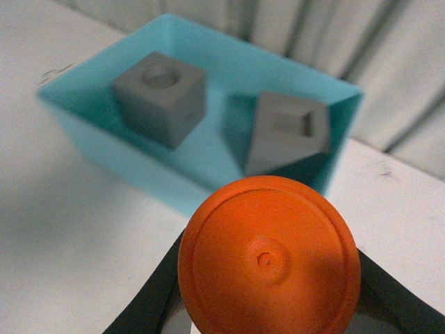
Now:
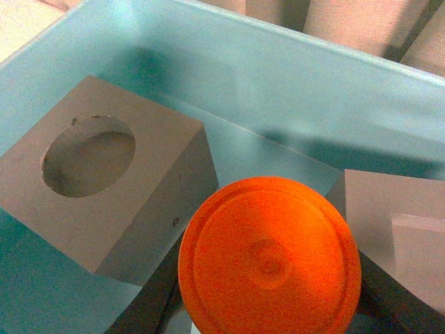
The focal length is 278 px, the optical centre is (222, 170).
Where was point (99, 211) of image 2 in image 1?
[163, 92]
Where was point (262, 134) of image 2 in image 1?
[226, 97]
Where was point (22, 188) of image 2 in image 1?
[128, 84]
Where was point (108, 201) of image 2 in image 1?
[167, 90]
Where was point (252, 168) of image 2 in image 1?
[220, 111]
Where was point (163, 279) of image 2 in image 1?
on the gripper
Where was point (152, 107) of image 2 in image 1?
[181, 64]
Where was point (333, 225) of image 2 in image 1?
moved
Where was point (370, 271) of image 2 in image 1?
on the gripper
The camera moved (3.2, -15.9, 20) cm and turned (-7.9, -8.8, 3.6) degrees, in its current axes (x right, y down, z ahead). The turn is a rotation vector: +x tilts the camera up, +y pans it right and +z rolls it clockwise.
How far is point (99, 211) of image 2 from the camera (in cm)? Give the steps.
Match in image 1: (163, 92)
Lens distortion: small
With the camera's turn undone = (163, 92) rotated by (7.9, 8.8, -3.6) degrees = (199, 54)
Parallax in y = 54 - 211 = -157 px
Pixels from centre = 54 - 170 = -116 px
Depth = (focal length * move down - pixels from centre * move ahead) / parallax = (278 * (-15.9) - (-116) * 20) / (-157) = (-4420.2 - (-2320)) / (-157) = -2100.2 / (-157) = 13.4 cm
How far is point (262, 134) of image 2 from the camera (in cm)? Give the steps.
Match in image 1: (226, 97)
Lens distortion: small
With the camera's turn undone = (226, 97) rotated by (7.9, 8.8, -3.6) degrees = (264, 51)
Parallax in y = 51 - 134 = -83 px
Pixels from centre = 51 - 170 = -119 px
Depth = (focal length * move down - pixels from centre * move ahead) / parallax = (278 * (-15.9) - (-119) * 20) / (-83) = (-4420.2 - (-2380)) / (-83) = -2040.2 / (-83) = 24.6 cm
